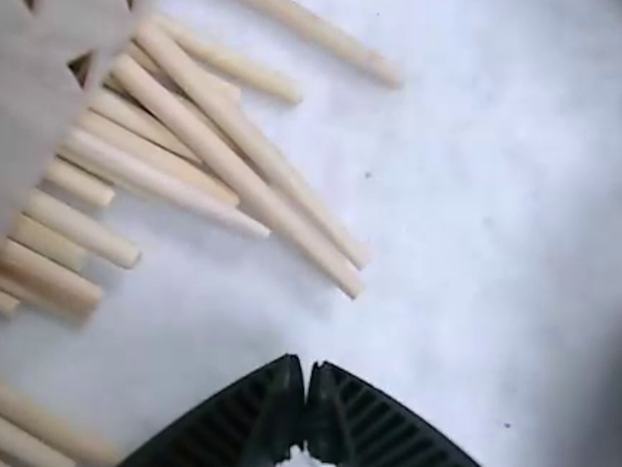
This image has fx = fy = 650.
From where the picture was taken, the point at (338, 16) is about 0.16 m away.
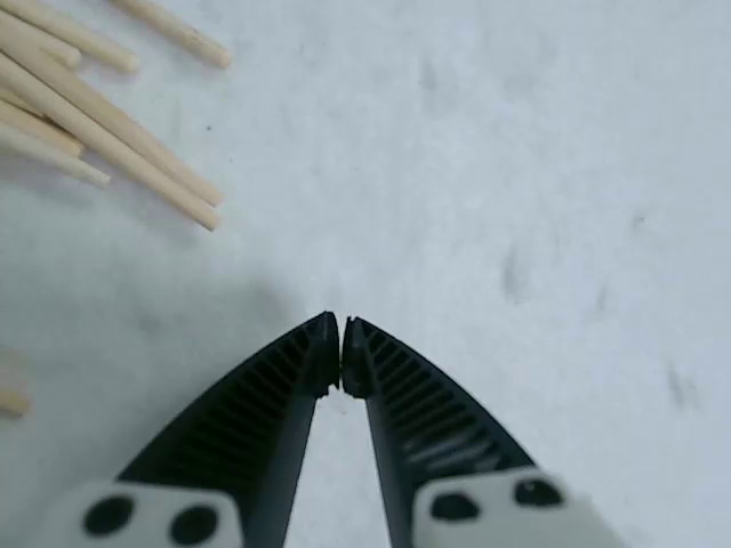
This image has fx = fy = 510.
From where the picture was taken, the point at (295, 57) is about 0.17 m away.
